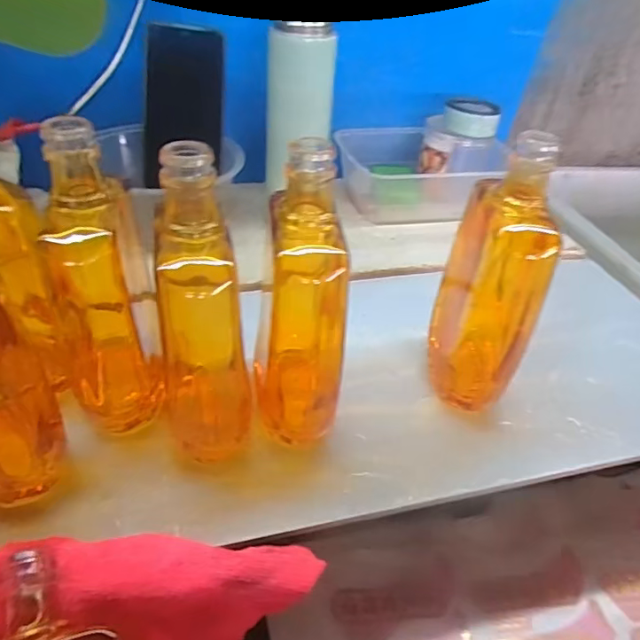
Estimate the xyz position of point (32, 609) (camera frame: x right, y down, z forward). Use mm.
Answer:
(-141, 142, 256)

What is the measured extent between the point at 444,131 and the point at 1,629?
591mm

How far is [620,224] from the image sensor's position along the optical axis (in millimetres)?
802

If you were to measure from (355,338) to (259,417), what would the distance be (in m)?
0.143

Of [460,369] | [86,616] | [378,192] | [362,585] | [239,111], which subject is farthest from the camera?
[378,192]

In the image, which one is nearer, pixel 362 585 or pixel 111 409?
pixel 111 409

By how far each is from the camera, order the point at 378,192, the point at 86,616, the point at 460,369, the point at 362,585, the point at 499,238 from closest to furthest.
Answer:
the point at 86,616 → the point at 499,238 → the point at 460,369 → the point at 362,585 → the point at 378,192

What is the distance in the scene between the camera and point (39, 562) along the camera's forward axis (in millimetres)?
265

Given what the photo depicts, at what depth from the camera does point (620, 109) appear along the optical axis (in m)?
0.748

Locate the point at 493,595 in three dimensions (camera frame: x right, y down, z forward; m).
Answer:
(0.138, 0.219, 0.416)

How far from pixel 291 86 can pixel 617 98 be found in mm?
518

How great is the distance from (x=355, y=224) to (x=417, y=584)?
372 mm

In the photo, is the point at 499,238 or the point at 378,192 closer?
the point at 499,238

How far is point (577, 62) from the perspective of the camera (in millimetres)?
683

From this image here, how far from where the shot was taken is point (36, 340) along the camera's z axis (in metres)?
0.375

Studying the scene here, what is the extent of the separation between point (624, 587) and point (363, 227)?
16.43 inches

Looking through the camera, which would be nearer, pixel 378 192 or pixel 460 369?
pixel 460 369

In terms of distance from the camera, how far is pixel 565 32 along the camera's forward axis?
2.131ft

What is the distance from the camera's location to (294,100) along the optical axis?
1.621 ft

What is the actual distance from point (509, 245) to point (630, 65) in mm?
573

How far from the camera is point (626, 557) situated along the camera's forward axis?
450 mm

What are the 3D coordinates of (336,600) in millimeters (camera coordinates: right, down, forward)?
(13, 215, 401)

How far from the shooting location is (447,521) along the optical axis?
46.2cm
